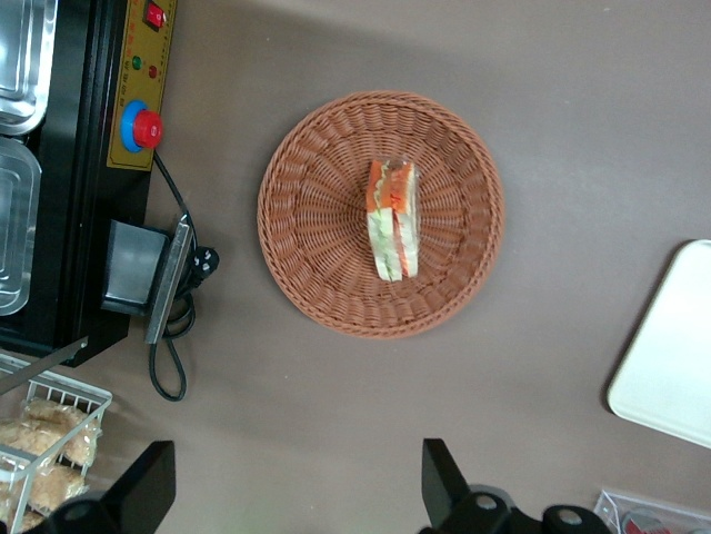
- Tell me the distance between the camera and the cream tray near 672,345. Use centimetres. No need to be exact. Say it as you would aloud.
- Fifty-eight centimetres.
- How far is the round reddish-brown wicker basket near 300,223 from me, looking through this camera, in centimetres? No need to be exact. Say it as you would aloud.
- Fifty-five centimetres.
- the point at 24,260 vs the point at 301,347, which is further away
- The point at 301,347.
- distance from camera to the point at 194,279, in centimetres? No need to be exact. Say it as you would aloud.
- Fifty-six centimetres.
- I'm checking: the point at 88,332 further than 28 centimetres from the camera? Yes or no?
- Yes.
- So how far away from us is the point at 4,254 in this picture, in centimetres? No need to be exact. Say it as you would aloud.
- Forty-five centimetres.
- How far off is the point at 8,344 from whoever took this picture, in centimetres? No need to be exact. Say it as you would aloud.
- Forty-five centimetres.
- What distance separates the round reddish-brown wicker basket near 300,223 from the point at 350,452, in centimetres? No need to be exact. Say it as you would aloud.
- Thirty-four centimetres.
